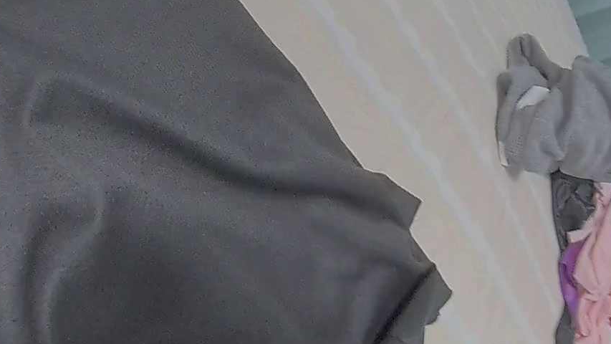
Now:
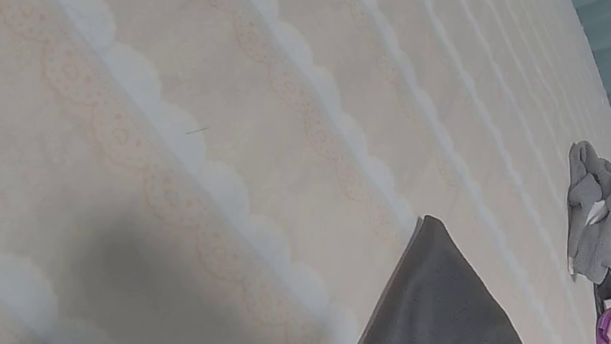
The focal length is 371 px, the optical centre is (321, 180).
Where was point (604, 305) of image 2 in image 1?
[568, 238]
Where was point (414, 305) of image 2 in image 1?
out of view
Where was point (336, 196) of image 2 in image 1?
out of view
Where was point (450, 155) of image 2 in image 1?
out of view
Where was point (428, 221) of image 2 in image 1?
out of view
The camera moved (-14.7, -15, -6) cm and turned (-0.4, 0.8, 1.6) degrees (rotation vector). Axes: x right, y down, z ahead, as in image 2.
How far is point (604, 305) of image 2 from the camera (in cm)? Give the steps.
Same point in image 1: (568, 238)
Lens distortion: too large to triangulate
Estimated depth ≈ 53.8 cm
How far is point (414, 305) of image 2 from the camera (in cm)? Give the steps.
Same point in image 1: out of view, so can't triangulate
Estimated depth ≈ 19.4 cm
